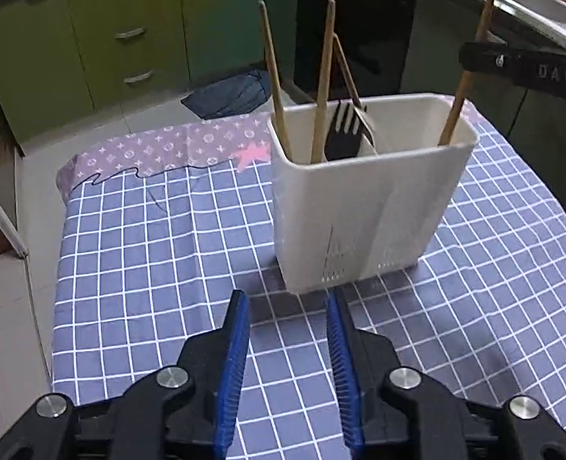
farther object (the point at (24, 320) | the point at (217, 138)): The point at (24, 320).
the point at (400, 108) depth estimate: 28 cm.
which farther the point at (337, 76) or the point at (159, 211): The point at (337, 76).
the point at (255, 194) camera range: 43 cm.
